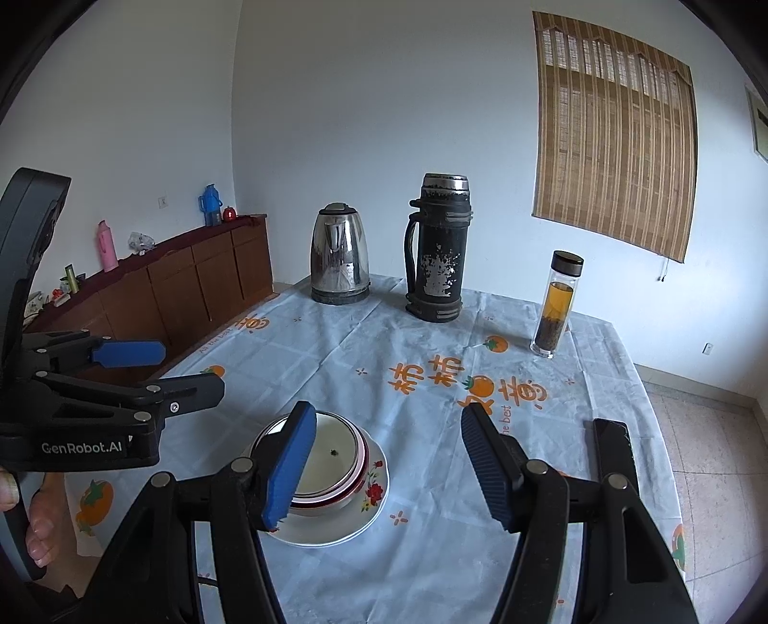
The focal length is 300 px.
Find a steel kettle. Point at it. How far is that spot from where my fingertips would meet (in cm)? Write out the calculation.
Where the fingertips would meet: at (389, 411), depth ≈ 12.9 cm
Steel kettle: at (340, 250), depth ≈ 69.7 cm
Forward = object depth − fingertip depth = 69.7 − 12.9 = 56.8 cm
Right of the fingertips ≈ -11.7 cm
Down from the fingertips ≈ -23.3 cm
Distance = √(forward² + right² + down²) = √(56.8² + (-11.7)² + (-23.3)²) = 62.5 cm
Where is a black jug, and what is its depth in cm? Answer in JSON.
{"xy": [444, 215], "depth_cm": 55.2}
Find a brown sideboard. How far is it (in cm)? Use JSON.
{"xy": [174, 293], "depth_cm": 169.3}
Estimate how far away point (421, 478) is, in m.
0.34
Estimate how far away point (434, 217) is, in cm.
56.2
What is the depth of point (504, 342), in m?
0.61
